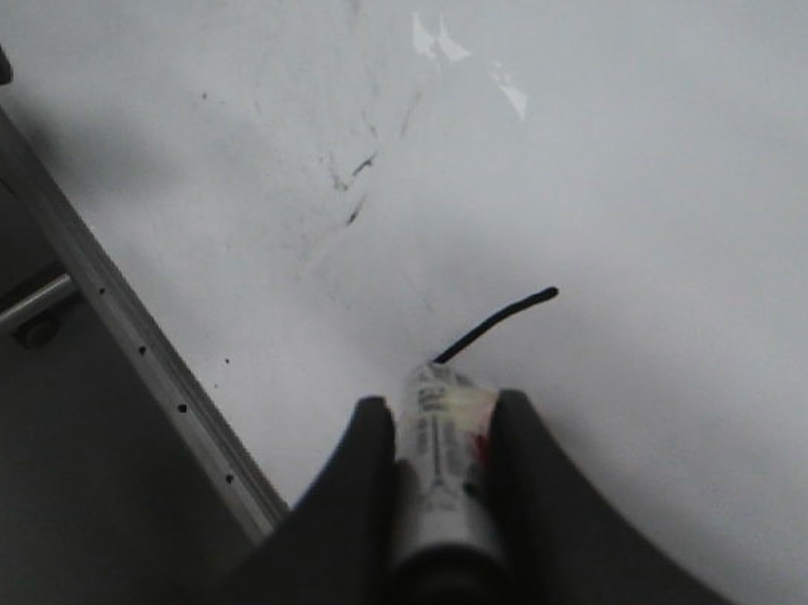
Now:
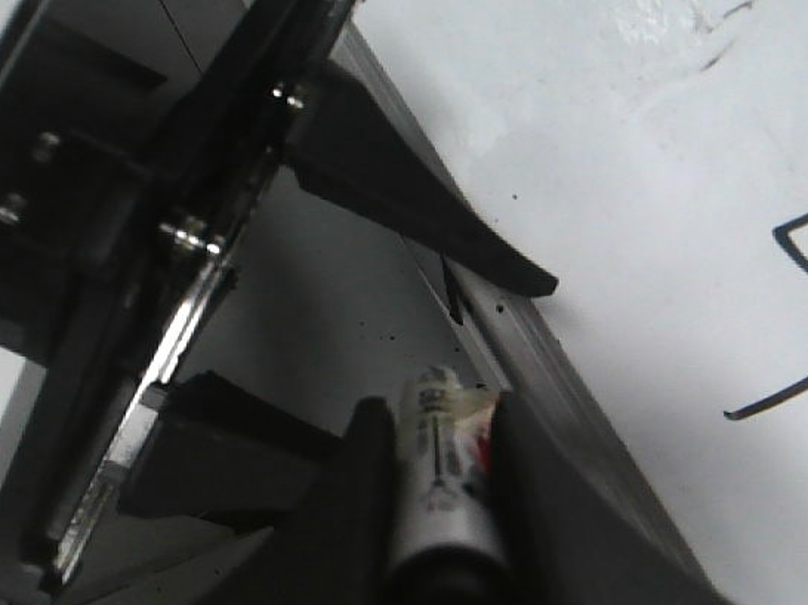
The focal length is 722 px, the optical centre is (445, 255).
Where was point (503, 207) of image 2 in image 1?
[220, 372]
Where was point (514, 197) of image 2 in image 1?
[226, 361]
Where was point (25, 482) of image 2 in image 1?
moved
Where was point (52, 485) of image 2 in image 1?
moved
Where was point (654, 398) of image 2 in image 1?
hidden
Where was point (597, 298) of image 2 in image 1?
[308, 453]
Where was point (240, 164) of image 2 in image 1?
moved
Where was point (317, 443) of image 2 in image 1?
moved
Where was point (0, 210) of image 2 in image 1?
moved
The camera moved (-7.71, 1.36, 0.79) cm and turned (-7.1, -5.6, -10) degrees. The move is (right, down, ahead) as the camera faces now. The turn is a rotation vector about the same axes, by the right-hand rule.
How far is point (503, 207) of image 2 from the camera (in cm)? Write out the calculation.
Match in image 1: (220, 372)
Lens distortion: small
With the camera's turn undone = (220, 372) rotated by (7.1, 5.6, 10) degrees = (288, 247)
Parallax in x = 288 − 503 = -215 px
Pixels from centre = 288 − 445 = -157 px
Depth = (focal length × move right − pixels from centre × move ahead) / parallax = (722 × (-7.71) − (-157) × 0.79) / (-215) = (-5566.62 − (-124.03)) / (-215) = -5442.59 / (-215) = 25.3 cm
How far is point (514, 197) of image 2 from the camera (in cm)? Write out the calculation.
Match in image 1: (226, 361)
Lens distortion: small
With the camera's turn undone = (226, 361) rotated by (7.1, 5.6, 10) degrees = (295, 237)
Parallax in x = 295 − 514 = -219 px
Pixels from centre = 295 − 445 = -150 px
Depth = (focal length × move right − pixels from centre × move ahead) / parallax = (722 × (-7.71) − (-150) × 0.79) / (-219) = (-5566.62 − (-118.5)) / (-219) = -5448.12 / (-219) = 24.9 cm
